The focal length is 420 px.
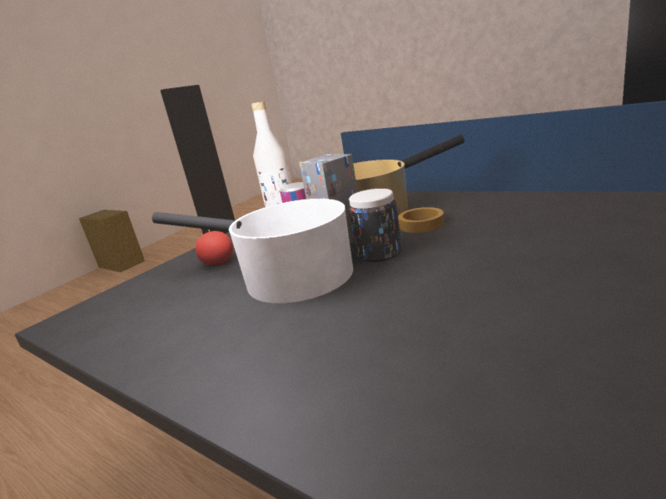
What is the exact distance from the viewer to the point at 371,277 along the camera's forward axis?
71.4 cm

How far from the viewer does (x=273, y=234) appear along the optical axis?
82.4 centimetres

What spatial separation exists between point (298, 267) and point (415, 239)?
291 mm

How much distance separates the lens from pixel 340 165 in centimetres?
81.9

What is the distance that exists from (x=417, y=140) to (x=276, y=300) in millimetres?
859

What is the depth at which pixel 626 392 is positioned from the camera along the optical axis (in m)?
0.395

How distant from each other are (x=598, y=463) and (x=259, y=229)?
0.623m

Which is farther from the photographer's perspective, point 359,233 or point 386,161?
point 386,161

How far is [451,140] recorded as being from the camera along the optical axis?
1.021m

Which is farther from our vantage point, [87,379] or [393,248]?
[393,248]

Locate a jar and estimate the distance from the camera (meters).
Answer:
[375, 224], 0.736 meters

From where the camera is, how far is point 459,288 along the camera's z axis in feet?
2.065

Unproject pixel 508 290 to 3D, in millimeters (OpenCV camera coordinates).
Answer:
(249, 58, 600)

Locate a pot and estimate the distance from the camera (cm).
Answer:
[288,255], 64.5 cm

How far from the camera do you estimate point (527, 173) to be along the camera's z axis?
3.892ft

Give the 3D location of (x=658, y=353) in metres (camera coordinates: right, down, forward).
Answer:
(0.335, 0.107, 0.434)

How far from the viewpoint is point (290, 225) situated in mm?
831

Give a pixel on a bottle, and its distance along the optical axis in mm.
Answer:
(269,159), 971 mm

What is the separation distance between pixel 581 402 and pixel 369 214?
428mm

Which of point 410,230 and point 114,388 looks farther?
point 410,230
